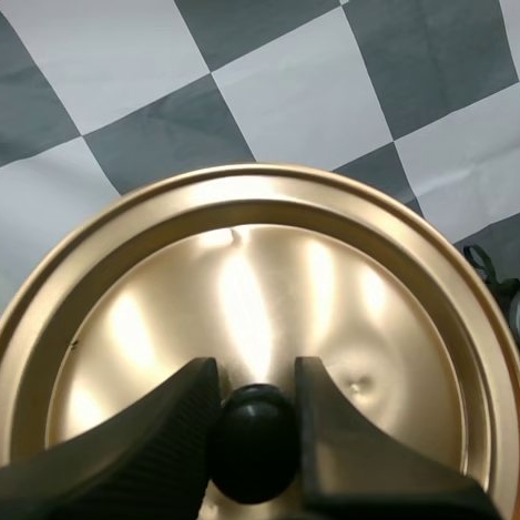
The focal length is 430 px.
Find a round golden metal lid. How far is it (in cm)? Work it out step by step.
Position in the image: (255, 266)
Edge pixels: (7, 310), (518, 358)
Size in the image = sqrt((518 - 7)**2 + (358 - 310)**2) = 513 px
Real size ~ 16.1 cm
Depth = focal length * real size / size in the image = 430 * 16.1 / 513 = 13.5 cm
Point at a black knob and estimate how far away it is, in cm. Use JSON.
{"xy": [253, 440], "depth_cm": 10.8}
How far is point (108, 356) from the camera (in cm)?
14.5
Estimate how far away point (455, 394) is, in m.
0.145
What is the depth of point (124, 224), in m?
0.143
